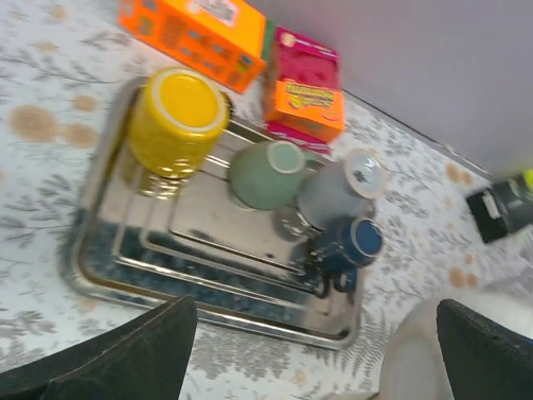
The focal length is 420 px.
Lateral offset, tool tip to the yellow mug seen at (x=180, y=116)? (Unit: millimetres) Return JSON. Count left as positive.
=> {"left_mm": 134}
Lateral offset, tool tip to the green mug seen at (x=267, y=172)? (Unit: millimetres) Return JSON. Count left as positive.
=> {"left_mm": 60}
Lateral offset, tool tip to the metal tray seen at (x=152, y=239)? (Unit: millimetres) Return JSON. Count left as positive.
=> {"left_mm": 177}
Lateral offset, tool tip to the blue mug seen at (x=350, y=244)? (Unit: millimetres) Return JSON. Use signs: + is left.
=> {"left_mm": -36}
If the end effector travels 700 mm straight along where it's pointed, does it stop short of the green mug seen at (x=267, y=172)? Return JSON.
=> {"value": false}
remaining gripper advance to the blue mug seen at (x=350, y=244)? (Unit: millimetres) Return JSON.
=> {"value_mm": 243}
